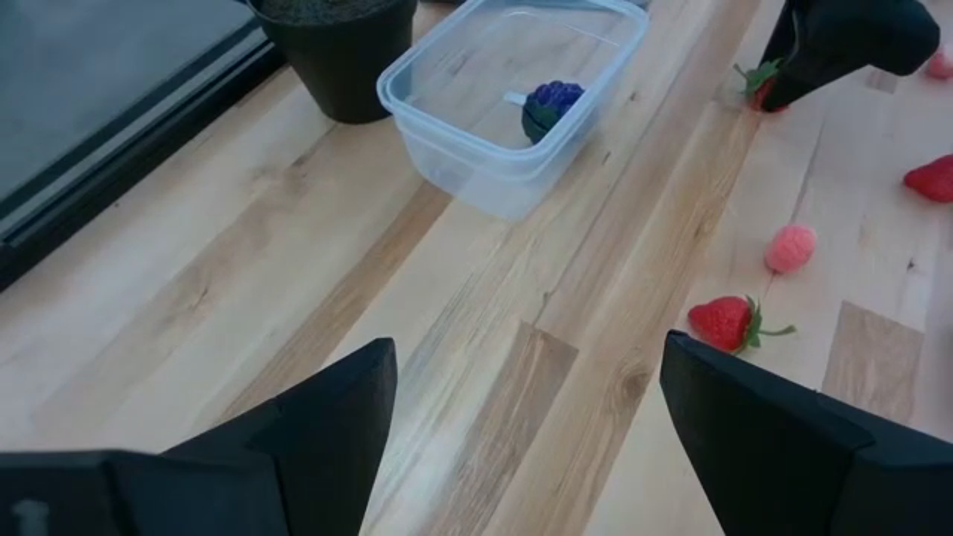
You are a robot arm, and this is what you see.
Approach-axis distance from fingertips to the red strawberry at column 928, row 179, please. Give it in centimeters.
Roughly 24.6 centimetres ahead of the tips.
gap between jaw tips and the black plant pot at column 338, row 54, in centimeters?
30.1 centimetres.
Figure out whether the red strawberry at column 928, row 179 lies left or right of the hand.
Pretty sure it's right.
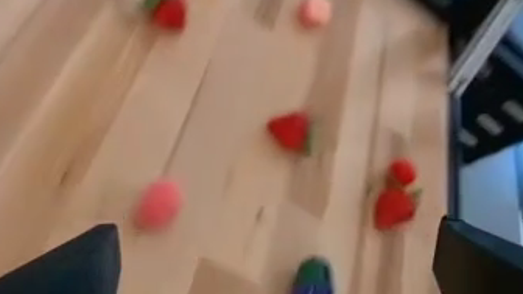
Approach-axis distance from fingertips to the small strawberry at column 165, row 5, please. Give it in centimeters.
Roughly 28.8 centimetres ahead of the tips.
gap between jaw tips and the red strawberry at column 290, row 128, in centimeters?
28.7 centimetres.
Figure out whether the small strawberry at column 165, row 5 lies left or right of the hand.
Pretty sure it's left.
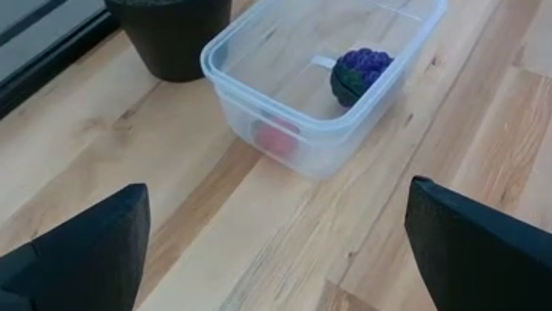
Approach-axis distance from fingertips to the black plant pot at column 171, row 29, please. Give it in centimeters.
Roughly 28.2 centimetres ahead of the tips.
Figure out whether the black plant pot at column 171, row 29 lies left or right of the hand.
Pretty sure it's left.
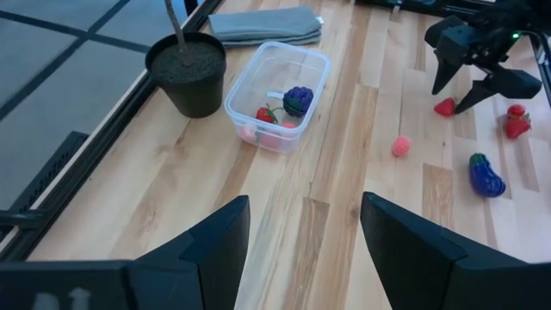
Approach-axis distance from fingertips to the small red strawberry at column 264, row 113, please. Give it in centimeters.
Roughly 35.0 centimetres ahead of the tips.
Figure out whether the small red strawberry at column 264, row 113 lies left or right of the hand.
Pretty sure it's left.
